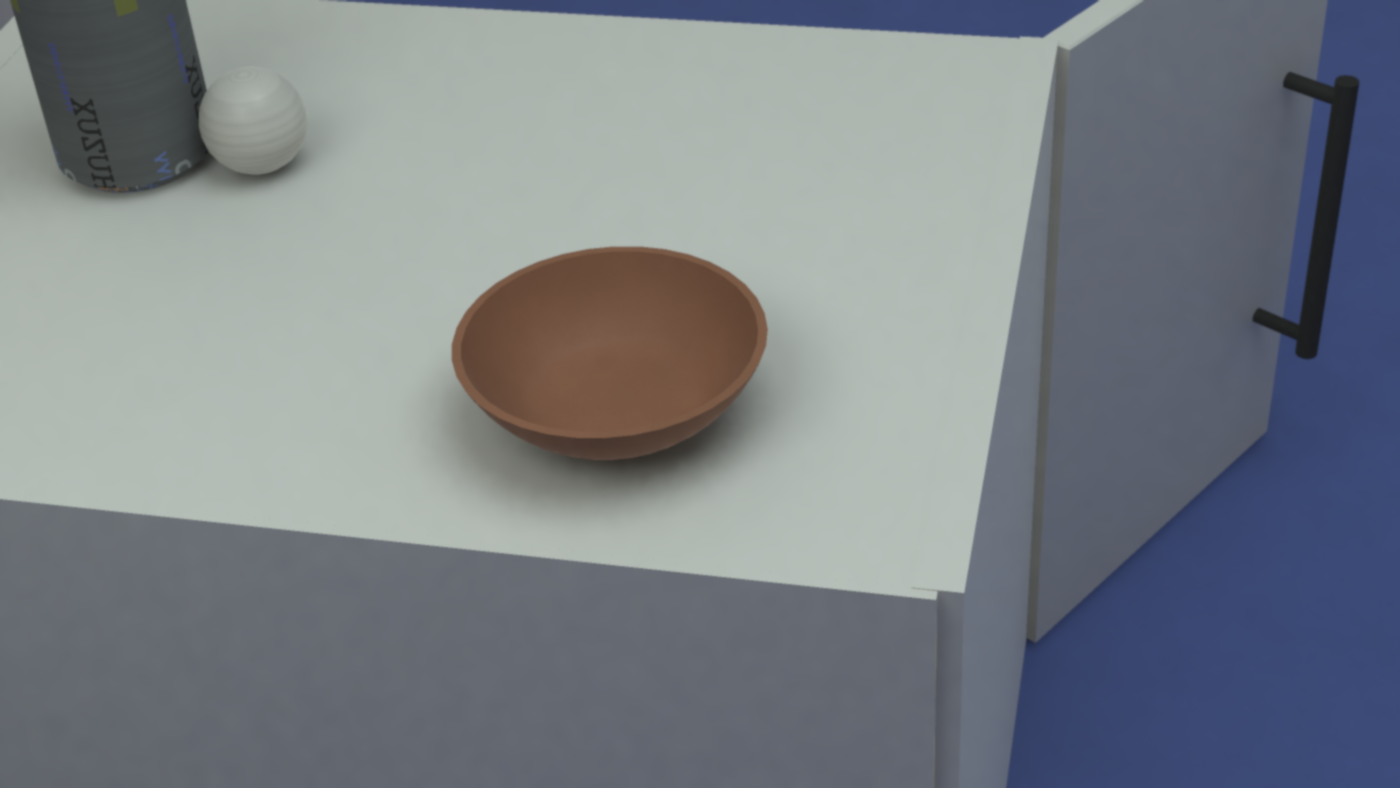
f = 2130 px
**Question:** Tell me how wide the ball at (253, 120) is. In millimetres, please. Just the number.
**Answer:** 39

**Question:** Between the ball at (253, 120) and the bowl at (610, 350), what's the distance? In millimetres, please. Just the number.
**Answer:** 176

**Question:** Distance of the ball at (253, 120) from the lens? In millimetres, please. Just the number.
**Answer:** 775

